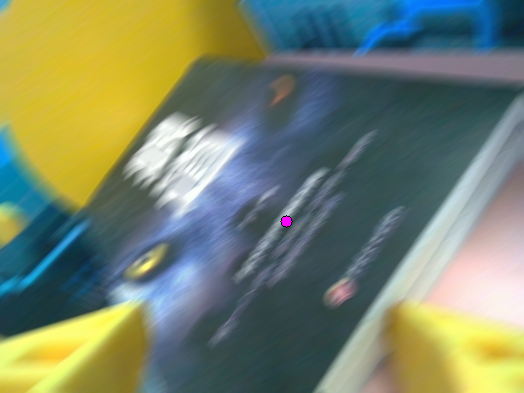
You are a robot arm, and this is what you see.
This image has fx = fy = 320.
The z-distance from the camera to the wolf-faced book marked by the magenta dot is 11.4 cm.
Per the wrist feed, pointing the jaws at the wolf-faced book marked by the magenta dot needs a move up.
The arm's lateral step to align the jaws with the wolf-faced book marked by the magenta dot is 0.7 cm to the right.
